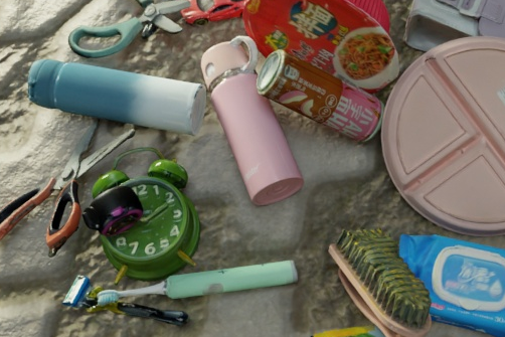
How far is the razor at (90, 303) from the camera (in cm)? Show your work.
Edges: (69, 289), (188, 320)
Physical span parallel to the image plane ≈ 13.9 cm
Apparent span = sqrt((188 - 69)^2 + (320 - 289)^2) = 123 px
Focal length ≈ 920 px
Depth = focal length * physical span / apparent span = 920 * 13.9 / 123 = 104.0 cm
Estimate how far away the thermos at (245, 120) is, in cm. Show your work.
Edges: (222, 42), (277, 202)
Physical span parallel to the image plane ≈ 20.0 cm
Apparent span = sqrt((277 - 222)^2 + (202 - 42)^2) = 169 px
Depth = focal length * physical span / apparent span = 920 * 20.0 / 169 = 108.9 cm
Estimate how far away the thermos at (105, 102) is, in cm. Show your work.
Edges: (26, 81), (205, 112)
Physical span parallel to the image plane ≈ 22.1 cm
Apparent span = sqrt((205 - 26)^2 + (112 - 81)^2) = 182 px
Depth = focal length * physical span / apparent span = 920 * 22.1 / 182 = 111.7 cm
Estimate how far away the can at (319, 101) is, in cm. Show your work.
Edges: (261, 68), (380, 124)
Physical span parallel to the image plane ≈ 15.2 cm
Apparent span = sqrt((380 - 261)^2 + (124 - 68)^2) = 132 px
Depth = focal length * physical span / apparent span = 920 * 15.2 / 132 = 105.9 cm
